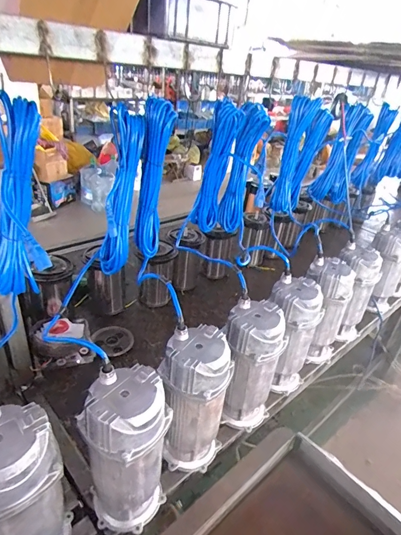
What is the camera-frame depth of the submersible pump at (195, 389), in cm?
73.9
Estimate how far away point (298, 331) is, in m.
0.891
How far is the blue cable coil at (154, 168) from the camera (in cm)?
85.8
